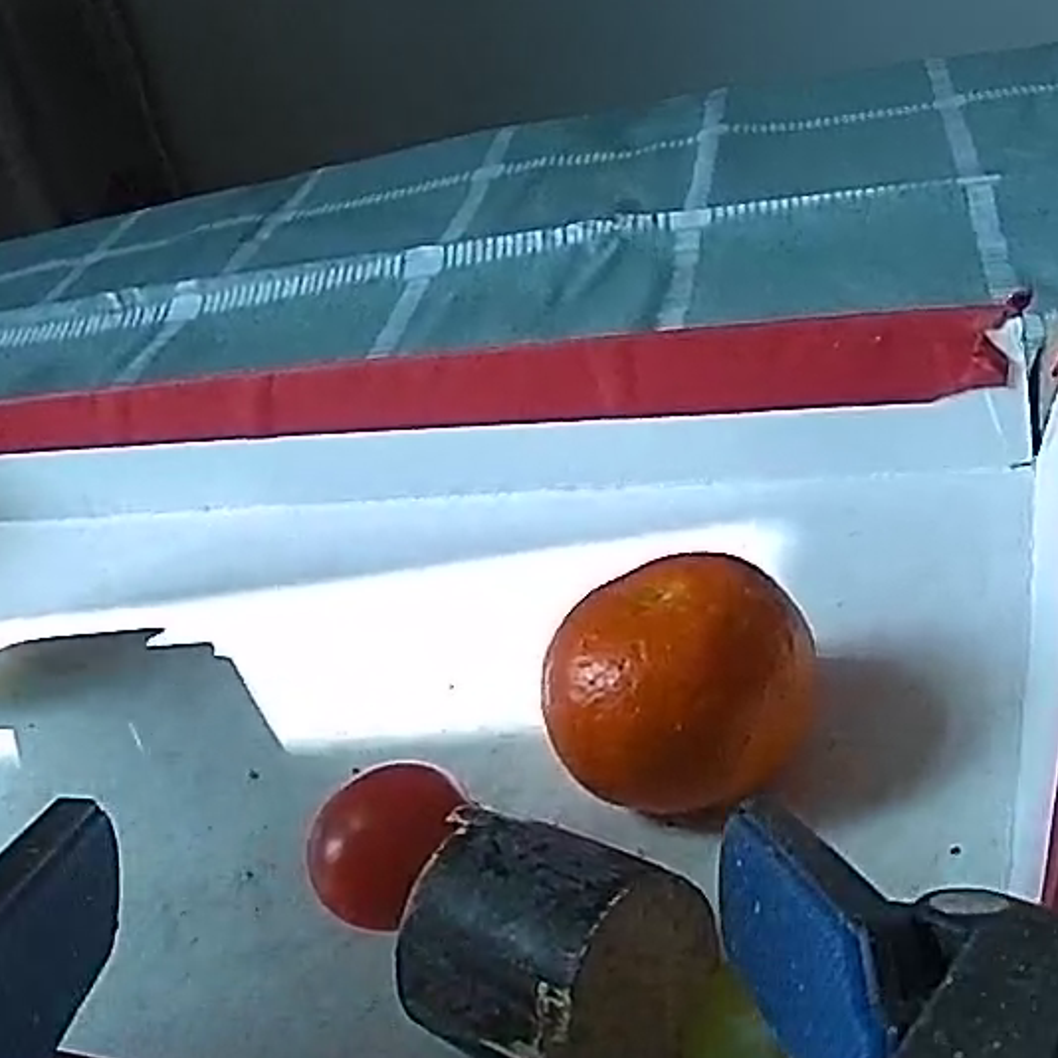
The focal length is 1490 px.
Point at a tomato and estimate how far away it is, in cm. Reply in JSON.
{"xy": [375, 831], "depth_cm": 22.2}
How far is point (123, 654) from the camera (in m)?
0.32
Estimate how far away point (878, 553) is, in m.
0.28
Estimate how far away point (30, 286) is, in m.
0.63
